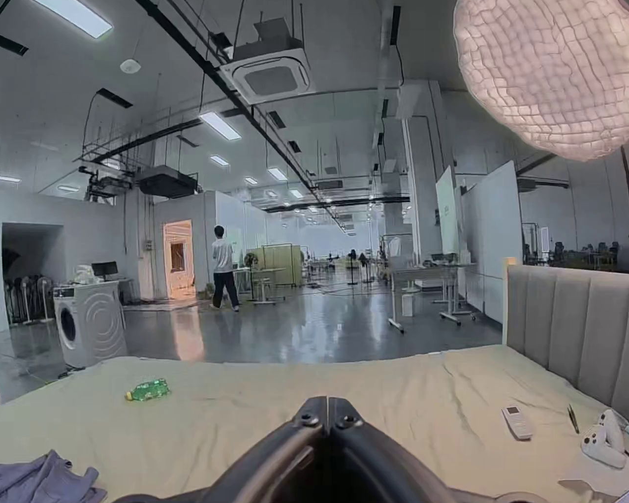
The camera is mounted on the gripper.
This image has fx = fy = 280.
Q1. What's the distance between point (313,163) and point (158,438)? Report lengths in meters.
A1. 8.83

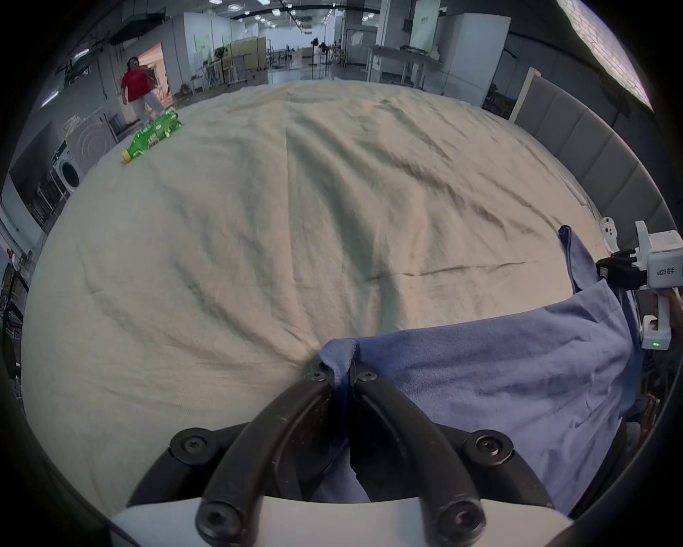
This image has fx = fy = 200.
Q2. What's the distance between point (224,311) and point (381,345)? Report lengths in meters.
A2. 0.10

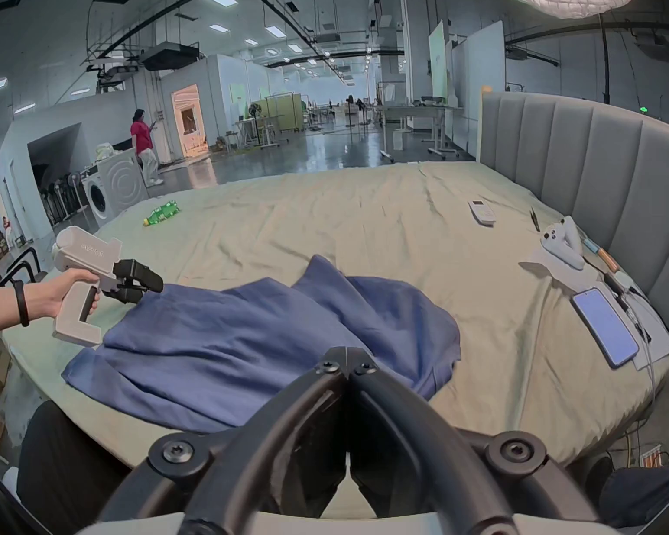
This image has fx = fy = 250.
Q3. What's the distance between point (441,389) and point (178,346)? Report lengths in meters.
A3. 0.38

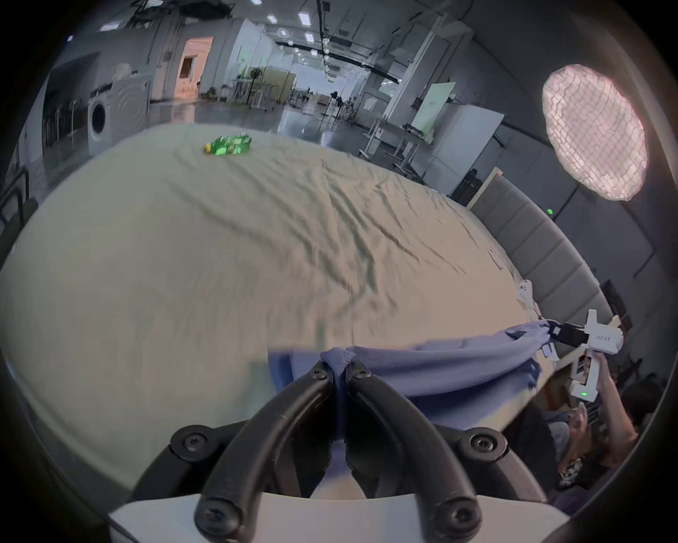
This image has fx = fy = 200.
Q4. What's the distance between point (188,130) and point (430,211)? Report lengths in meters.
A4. 1.10

